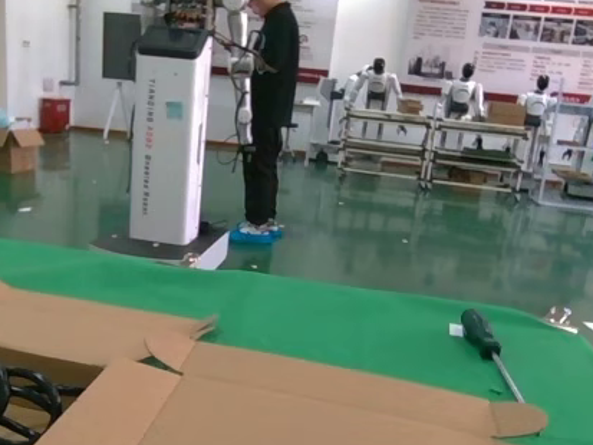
What's the z-distance of the spot at pixel (435, 417) from the camera? [m] Answer: 0.42 m.
What's the distance to the spot at pixel (450, 287) from the camera position? [m] Answer: 3.19 m.
how about the spot at pixel (565, 277), is it farther than 2 m from the camera Answer: Yes.
the spot at pixel (524, 272) or the spot at pixel (549, 205) nearer to camera Answer: The spot at pixel (524, 272).
